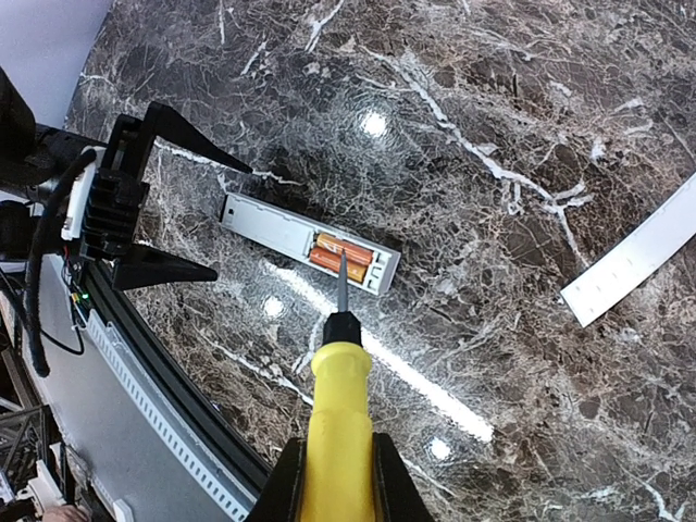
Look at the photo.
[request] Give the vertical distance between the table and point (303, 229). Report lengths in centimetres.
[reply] 2.2 centimetres
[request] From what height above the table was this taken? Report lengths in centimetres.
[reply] 24.8 centimetres
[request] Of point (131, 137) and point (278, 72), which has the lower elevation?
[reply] Point (278, 72)
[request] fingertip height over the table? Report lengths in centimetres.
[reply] 16.8 centimetres
